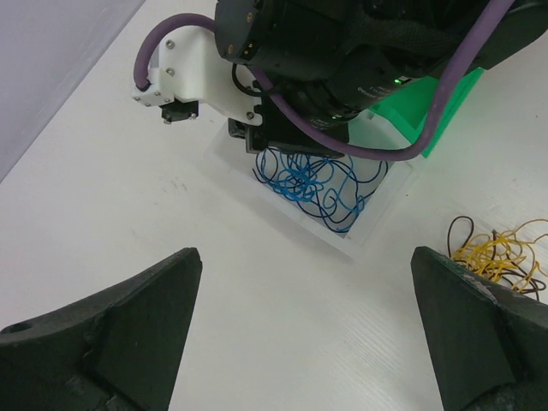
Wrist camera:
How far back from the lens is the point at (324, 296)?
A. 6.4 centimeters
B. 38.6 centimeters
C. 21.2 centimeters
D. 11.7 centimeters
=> B. 38.6 centimeters
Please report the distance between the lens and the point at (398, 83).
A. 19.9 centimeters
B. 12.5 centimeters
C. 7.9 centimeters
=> A. 19.9 centimeters
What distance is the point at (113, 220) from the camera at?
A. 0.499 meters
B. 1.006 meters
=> A. 0.499 meters
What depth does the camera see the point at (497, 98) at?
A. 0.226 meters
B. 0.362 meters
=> B. 0.362 meters
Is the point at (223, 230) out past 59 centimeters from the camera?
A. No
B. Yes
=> A. No
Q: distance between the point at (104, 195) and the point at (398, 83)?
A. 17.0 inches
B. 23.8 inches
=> A. 17.0 inches
